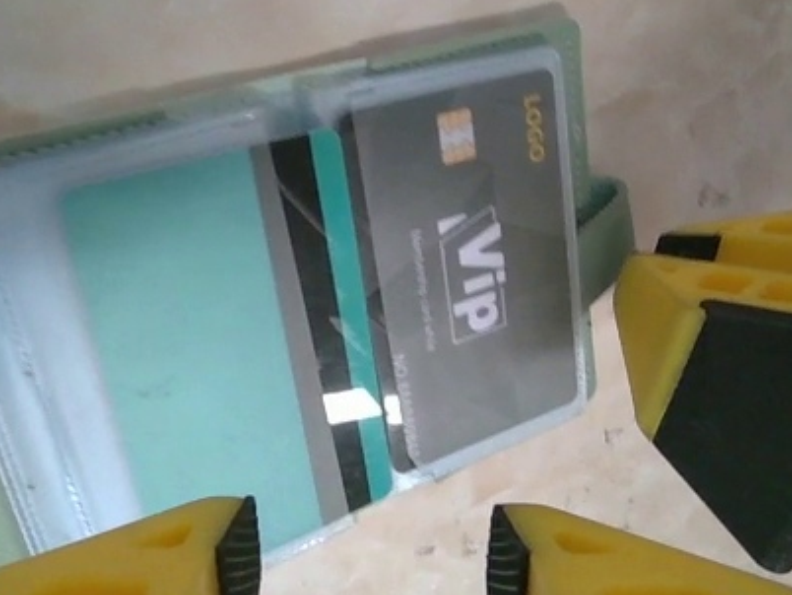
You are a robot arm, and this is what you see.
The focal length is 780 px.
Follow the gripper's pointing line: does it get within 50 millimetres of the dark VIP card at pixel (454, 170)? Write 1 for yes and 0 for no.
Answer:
1
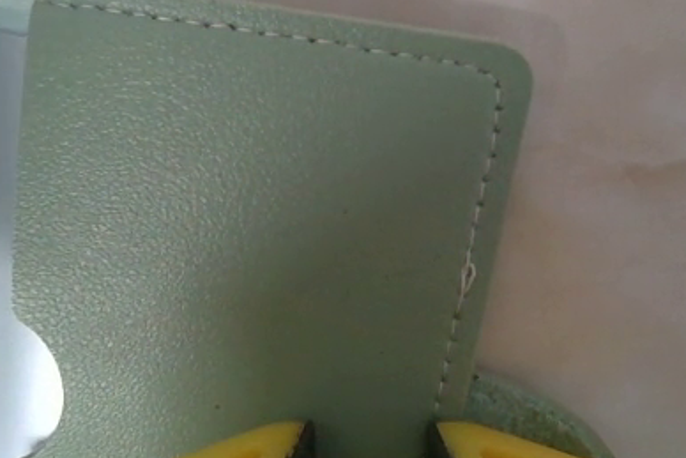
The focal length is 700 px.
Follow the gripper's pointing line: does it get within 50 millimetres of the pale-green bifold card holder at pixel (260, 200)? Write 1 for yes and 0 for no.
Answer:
1
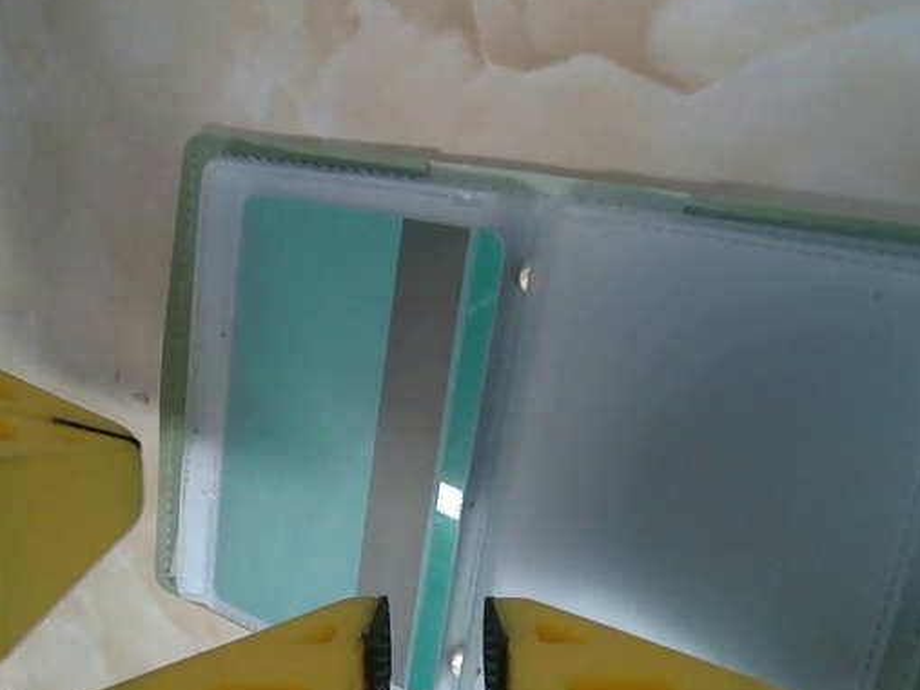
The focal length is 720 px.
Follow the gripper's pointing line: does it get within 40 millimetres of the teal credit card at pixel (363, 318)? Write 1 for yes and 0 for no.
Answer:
1
